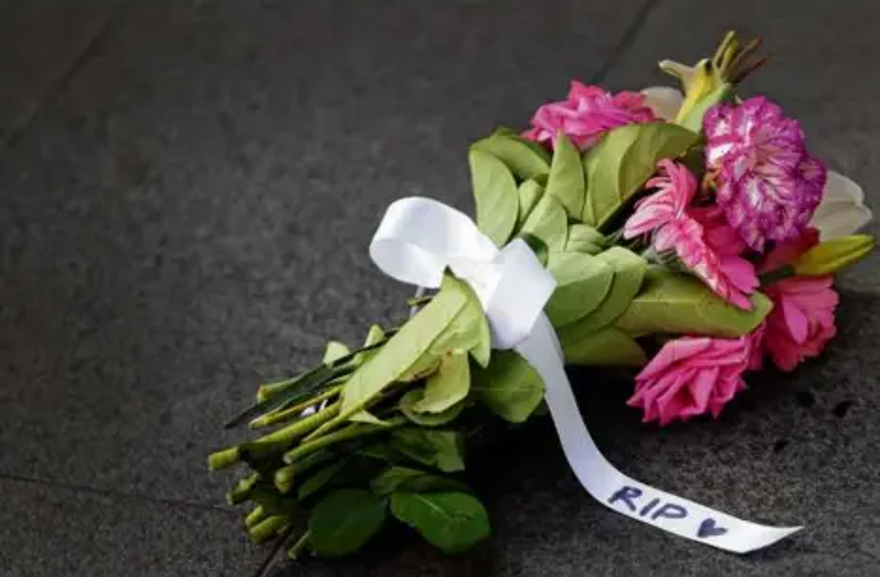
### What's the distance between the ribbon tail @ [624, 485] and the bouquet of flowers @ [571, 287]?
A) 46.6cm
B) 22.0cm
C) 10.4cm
C

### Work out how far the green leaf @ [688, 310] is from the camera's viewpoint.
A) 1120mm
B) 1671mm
A

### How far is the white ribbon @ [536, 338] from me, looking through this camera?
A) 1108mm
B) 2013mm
A

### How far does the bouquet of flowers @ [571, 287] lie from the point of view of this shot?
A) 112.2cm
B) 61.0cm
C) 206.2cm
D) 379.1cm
A

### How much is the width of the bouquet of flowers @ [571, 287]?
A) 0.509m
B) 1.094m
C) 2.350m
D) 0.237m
D

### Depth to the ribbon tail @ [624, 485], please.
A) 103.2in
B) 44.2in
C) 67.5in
B

